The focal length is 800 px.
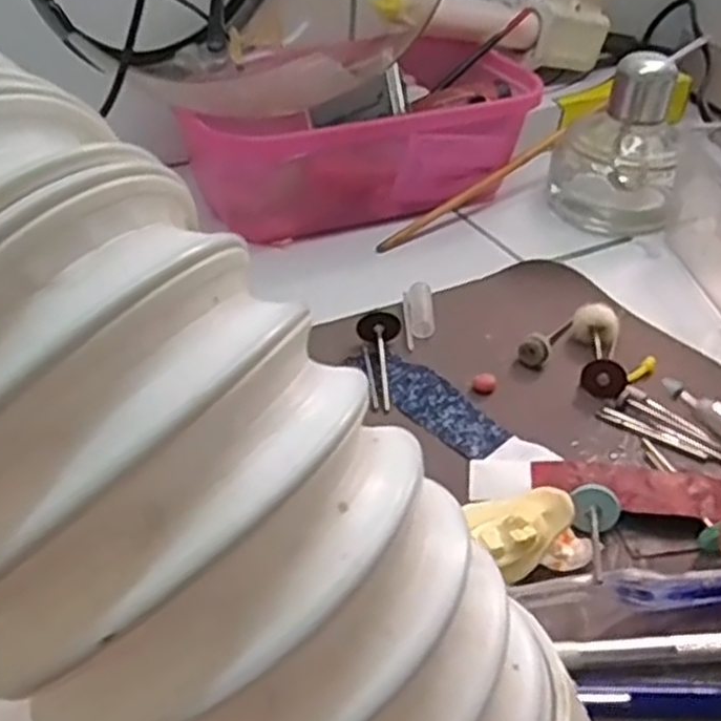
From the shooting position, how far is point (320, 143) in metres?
0.393

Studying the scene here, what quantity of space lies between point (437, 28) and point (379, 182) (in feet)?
0.394

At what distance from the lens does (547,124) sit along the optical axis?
51.9 cm

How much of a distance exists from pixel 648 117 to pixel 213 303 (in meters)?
0.392

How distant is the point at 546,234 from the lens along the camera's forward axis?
44.7 centimetres

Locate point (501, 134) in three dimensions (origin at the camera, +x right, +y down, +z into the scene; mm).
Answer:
(75, -121, 438)

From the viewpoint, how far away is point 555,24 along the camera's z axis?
1.640 feet

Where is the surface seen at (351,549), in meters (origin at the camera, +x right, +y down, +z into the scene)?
(-0.001, 0.020, 0.084)

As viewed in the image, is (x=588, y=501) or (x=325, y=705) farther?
(x=588, y=501)

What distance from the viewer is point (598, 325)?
0.353 metres

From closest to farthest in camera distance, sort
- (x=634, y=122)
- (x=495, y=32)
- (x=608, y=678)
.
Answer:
1. (x=608, y=678)
2. (x=634, y=122)
3. (x=495, y=32)

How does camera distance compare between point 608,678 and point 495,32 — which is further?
point 495,32

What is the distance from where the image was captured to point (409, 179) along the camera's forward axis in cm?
43.1

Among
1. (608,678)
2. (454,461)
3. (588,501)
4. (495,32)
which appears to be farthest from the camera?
(495,32)

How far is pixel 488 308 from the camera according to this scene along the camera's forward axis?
0.377m

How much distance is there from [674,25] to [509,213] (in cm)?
27.8

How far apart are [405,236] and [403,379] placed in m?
0.119

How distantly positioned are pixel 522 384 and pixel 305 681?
0.264 meters

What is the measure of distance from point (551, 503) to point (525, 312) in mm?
134

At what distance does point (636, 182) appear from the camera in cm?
44.6

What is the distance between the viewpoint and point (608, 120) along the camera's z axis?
43.2cm

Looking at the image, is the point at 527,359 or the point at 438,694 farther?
the point at 527,359

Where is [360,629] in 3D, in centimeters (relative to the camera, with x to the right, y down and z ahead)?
(0.0, 2.9, 8.6)
